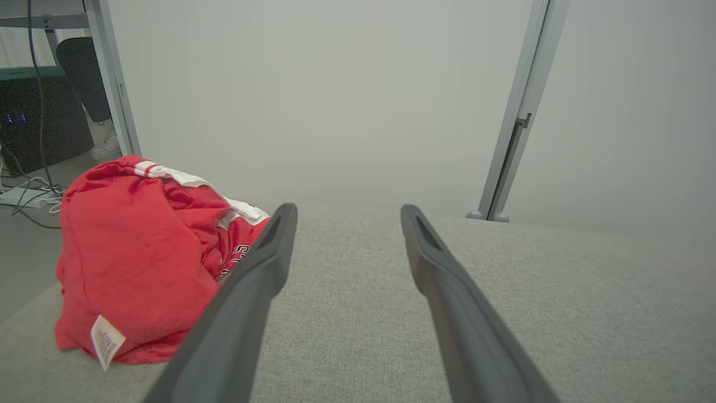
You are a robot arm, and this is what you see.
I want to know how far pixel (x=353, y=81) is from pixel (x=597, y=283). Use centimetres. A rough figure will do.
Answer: approx. 57 cm
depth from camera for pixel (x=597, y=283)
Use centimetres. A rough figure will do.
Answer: approx. 30 cm
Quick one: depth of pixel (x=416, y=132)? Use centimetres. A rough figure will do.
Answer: approx. 67 cm
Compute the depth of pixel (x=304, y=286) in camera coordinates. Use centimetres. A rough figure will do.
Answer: approx. 28 cm
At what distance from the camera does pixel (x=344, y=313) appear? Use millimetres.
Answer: approx. 255 mm
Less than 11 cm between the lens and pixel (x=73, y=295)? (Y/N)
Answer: N
